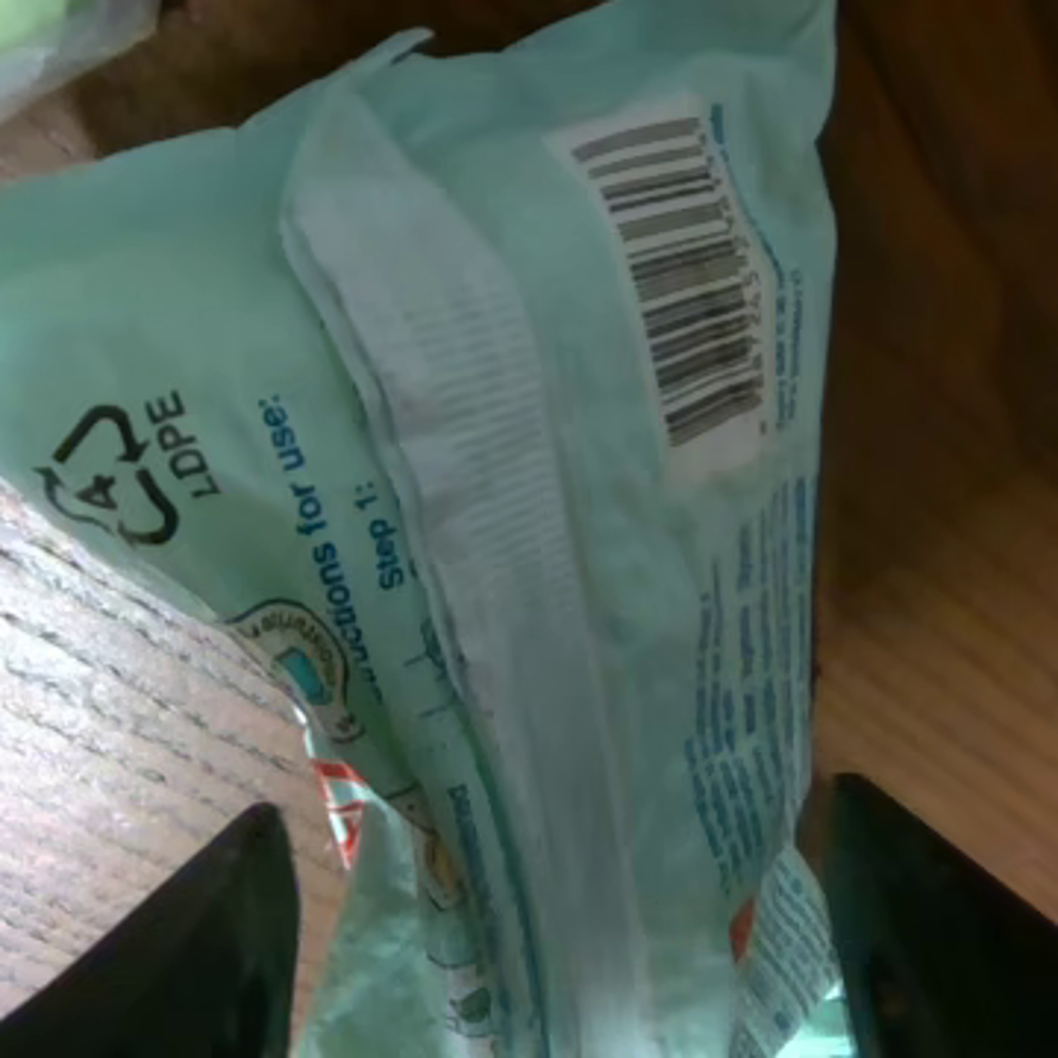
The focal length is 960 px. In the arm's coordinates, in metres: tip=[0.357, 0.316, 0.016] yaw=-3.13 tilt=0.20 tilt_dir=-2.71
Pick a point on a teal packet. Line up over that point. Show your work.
Teal packet: at (380, 351)
Spot straight below the gripper: (530, 875)
Gap right in the image ~ -0.012 m
Gap up in the image ~ 0.052 m
Image right, in the arm's axes = (cos(yaw), sin(yaw)) = (cos(-3.13), sin(-3.13)) = (-1.000, -0.012)
Image up, in the arm's axes = (-sin(yaw), cos(yaw)) = (0.012, -1.000)
Move = gap right * image right + gap up * image up = -0.012 * (-1.000, -0.012) + 0.052 * (0.012, -1.000) = (0.013, -0.052) m
New position = tip + move = (0.357, 0.316) + (0.013, -0.052) = (0.370, 0.264) m
Length of the move = sqrt(0.013**2 + (-0.052)**2) = 0.054 m
Already lined up (within 0.02 m)? 0.054 >= 0.02, so no
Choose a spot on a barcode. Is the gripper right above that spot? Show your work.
Barcode: at (648, 163)
Spot straight below the gripper: (530, 875)
Gap right in the image ~ 0.010 m
Gap up in the image ~ 0.066 m
Image right, in the arm's axes = (cos(yaw), sin(yaw)) = (cos(-3.13), sin(-3.13)) = (-1.000, -0.012)
Image up, in the arm's axes = (-sin(yaw), cos(yaw)) = (0.012, -1.000)
Move = gap right * image right + gap up * image up = 0.010 * (-1.000, -0.012) + 0.066 * (0.012, -1.000) = (-0.009, -0.066) m
New position = tip + move = (0.357, 0.316) + (-0.009, -0.066) = (0.348, 0.250) m
Length of the move = sqrt((-0.009)**2 + (-0.066)**2) = 0.067 m
Lined up (within 0.02 m)? 0.067 >= 0.02, so no
